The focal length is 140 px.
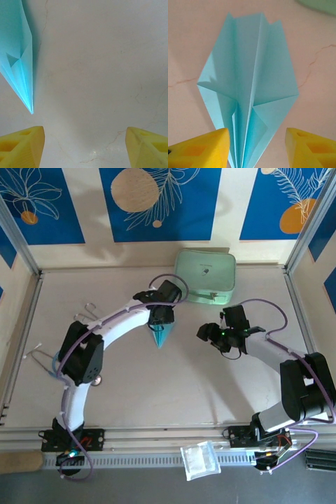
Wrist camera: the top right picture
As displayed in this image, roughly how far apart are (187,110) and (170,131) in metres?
0.03

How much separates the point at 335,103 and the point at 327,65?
0.05m

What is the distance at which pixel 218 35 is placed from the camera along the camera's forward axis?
0.589 feet

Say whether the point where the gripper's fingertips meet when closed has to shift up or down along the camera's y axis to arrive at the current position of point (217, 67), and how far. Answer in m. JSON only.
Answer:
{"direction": "up", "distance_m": 0.054}

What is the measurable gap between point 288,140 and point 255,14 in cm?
16.2

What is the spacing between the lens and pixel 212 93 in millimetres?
150

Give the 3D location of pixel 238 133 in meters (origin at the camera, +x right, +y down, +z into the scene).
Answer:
(-0.014, 0.055, 0.152)

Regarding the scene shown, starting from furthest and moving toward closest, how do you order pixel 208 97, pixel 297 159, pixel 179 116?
pixel 179 116 > pixel 208 97 > pixel 297 159

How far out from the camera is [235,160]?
0.15m

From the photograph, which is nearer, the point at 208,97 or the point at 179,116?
the point at 208,97

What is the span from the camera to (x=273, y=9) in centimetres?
18.5

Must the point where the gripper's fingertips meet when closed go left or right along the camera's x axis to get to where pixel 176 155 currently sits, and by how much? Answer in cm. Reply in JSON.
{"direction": "left", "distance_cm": 3.7}

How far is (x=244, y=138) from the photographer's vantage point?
14.8 centimetres

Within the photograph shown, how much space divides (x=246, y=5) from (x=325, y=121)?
0.19 m

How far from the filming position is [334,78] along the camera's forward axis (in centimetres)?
18.6

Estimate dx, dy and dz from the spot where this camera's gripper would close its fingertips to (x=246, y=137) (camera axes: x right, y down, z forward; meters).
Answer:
(-0.009, 0.025, 0.060)

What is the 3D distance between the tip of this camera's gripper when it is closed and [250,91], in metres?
0.07

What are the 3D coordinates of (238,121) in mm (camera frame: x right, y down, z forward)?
(-15, 43, 155)

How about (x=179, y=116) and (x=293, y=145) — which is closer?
(x=293, y=145)

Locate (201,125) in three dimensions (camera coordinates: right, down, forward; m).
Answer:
(-0.063, 0.053, 0.174)

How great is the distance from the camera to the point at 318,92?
0.18 m

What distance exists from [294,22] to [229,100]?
13.6cm

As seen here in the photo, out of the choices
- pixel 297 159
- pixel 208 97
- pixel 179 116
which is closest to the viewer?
pixel 297 159

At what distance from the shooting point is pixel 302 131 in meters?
0.08

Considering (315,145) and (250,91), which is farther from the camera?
(250,91)

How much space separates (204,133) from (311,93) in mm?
149

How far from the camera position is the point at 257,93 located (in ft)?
0.57
